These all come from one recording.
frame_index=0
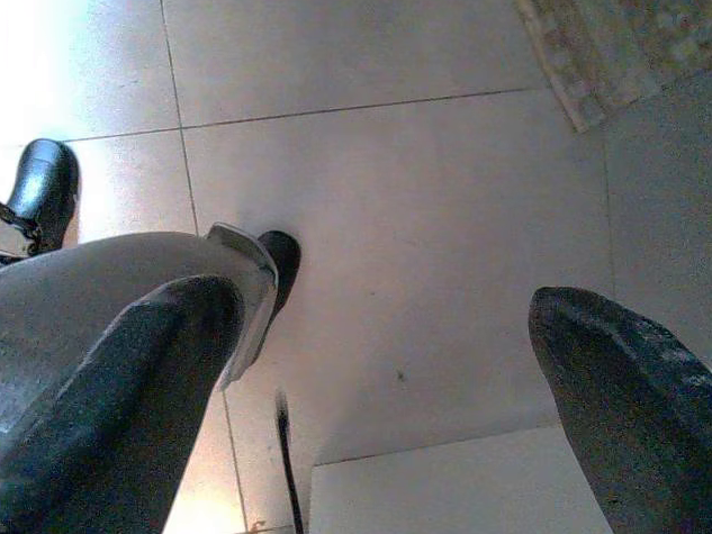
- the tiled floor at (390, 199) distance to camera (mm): 622
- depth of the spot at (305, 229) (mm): 618
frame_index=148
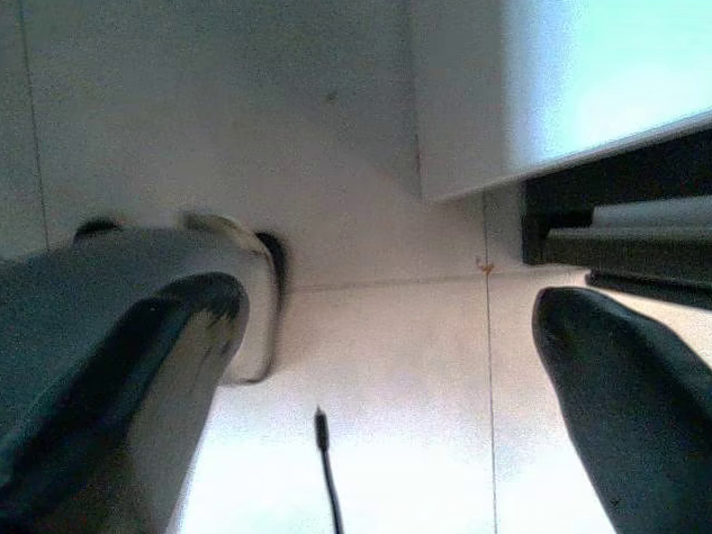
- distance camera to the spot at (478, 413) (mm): 643
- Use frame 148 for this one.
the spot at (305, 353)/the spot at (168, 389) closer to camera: spot at (168, 389)
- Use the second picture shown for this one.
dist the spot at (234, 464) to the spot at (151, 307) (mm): 634
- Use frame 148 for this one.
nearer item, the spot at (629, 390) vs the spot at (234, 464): spot at (629, 390)
